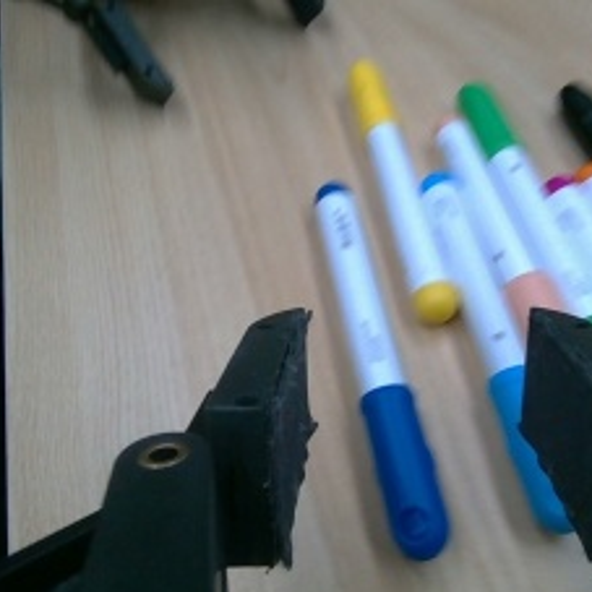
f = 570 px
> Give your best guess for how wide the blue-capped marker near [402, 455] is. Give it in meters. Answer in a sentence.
The real-world width of the blue-capped marker near [402, 455] is close to 0.013 m.
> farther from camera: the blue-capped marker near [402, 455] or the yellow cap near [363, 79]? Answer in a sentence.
Between the blue-capped marker near [402, 455] and the yellow cap near [363, 79], the one lying at greater depth is the yellow cap.
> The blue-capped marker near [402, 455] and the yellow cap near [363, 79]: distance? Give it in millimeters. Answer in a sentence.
The vector from the blue-capped marker near [402, 455] to the yellow cap near [363, 79] has a length of 167 mm.
